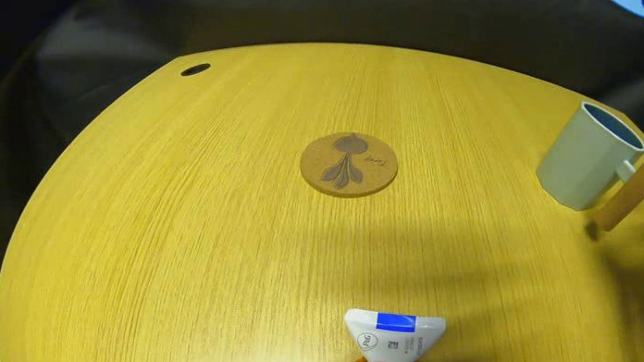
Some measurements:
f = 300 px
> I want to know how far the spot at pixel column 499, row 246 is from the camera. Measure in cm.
Around 16.7 cm.
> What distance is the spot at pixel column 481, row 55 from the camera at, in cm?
About 48.8 cm.
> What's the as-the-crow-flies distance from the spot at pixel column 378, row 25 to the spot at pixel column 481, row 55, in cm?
Best guess: 21.0 cm.
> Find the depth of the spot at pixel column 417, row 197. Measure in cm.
Maybe 20.4 cm.
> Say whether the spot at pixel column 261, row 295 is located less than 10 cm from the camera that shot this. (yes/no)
No.
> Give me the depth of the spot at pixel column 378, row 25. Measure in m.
0.494 m or so.
